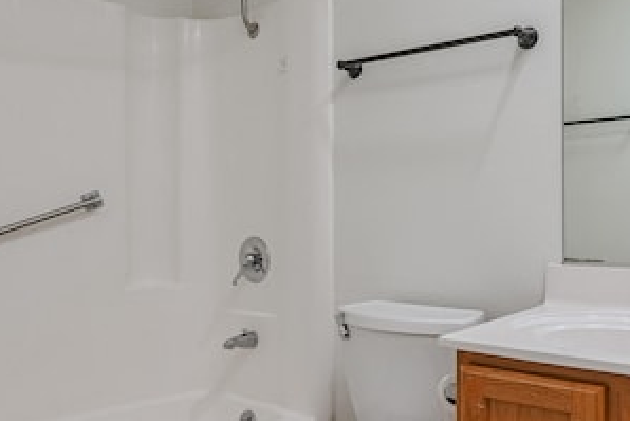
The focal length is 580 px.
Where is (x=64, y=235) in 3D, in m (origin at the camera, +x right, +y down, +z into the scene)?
(-0.83, 0.08, 2.12)

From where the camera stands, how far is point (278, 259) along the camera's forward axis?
210 cm

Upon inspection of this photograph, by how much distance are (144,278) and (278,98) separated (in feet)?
2.77

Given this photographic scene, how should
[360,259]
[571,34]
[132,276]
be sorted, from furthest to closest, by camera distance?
[132,276], [360,259], [571,34]

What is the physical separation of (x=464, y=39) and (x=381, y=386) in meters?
0.98

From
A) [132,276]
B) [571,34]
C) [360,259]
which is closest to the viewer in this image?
[571,34]

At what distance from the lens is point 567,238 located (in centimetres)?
143

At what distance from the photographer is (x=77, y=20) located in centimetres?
215

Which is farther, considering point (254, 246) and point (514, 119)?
point (254, 246)

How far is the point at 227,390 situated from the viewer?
223cm

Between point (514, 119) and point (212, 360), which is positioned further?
point (212, 360)

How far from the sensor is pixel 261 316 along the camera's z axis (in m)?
2.15

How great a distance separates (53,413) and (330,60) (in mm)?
1470

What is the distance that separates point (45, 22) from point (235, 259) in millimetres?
1021

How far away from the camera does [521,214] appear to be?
1.52 meters

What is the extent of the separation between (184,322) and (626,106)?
5.64ft

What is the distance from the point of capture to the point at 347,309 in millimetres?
1639

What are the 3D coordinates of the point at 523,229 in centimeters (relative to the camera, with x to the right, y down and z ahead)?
(57, 5, 152)

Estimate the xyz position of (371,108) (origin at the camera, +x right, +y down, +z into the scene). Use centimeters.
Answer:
(19, -33, 186)

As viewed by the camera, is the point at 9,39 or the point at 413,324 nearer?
the point at 413,324

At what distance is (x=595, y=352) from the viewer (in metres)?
0.97

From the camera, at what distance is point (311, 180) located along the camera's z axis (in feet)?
6.51

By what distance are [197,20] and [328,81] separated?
0.77 meters
